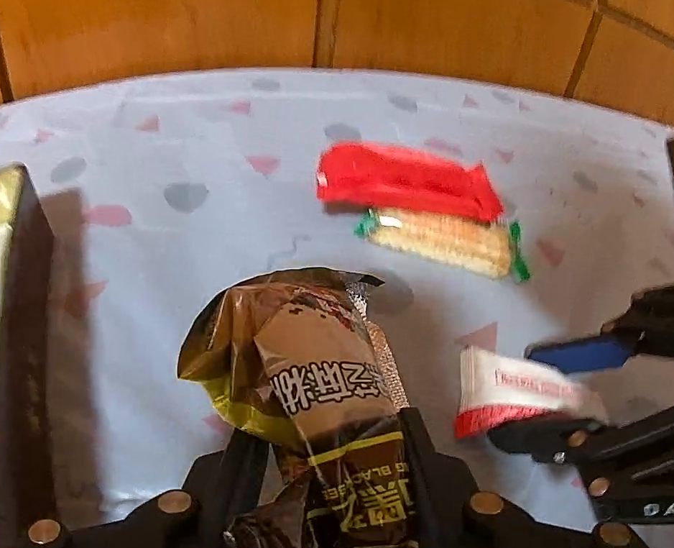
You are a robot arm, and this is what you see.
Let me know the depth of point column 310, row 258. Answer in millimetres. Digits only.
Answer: 246
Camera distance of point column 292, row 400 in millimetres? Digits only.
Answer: 89
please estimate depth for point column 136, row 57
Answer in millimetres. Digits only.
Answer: 412
